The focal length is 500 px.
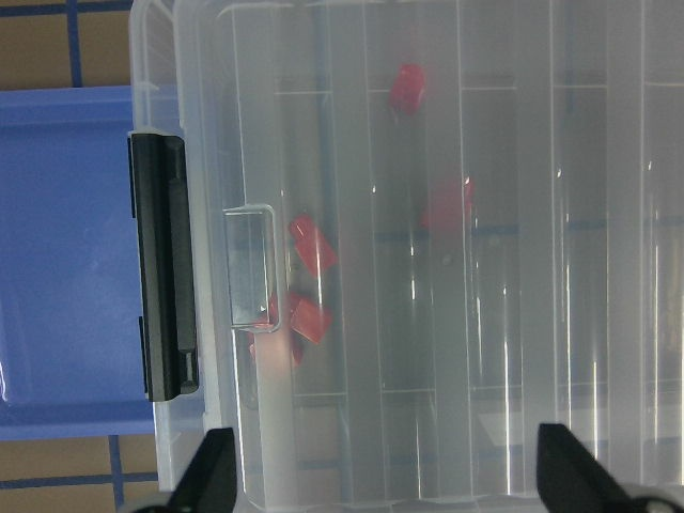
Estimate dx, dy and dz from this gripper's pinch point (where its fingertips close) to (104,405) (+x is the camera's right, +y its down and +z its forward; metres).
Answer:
(-0.256, 0.092, 0.342)

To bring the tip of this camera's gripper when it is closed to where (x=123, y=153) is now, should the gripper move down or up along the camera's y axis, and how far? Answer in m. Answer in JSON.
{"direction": "up", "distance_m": 0.160}

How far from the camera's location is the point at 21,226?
48.8cm

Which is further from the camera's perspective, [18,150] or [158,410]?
[18,150]

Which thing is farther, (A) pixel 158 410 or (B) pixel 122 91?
(B) pixel 122 91

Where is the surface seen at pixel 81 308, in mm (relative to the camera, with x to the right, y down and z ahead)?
(-264, 50, 497)

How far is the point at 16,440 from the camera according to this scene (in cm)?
51.0

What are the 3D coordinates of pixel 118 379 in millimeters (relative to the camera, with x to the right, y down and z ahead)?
(-231, 124, 505)

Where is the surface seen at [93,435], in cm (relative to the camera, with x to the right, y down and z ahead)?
(-24.7, 17.4, 48.6)

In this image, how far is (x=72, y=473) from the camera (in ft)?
1.692

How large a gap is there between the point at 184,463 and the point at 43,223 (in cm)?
29.8

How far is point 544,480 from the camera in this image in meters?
0.141

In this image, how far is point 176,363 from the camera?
0.332 meters

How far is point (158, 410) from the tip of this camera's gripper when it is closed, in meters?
0.222

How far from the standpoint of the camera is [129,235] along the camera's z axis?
492 mm

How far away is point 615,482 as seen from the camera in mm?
110

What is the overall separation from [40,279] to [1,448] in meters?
0.184

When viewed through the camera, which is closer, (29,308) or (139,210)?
(139,210)

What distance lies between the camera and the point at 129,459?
516 mm

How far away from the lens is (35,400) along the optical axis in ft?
1.653

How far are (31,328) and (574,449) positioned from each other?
0.528 m

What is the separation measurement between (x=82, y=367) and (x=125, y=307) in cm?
7.6

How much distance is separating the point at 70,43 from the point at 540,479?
21.06 inches

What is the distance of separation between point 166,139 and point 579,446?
11.46 inches
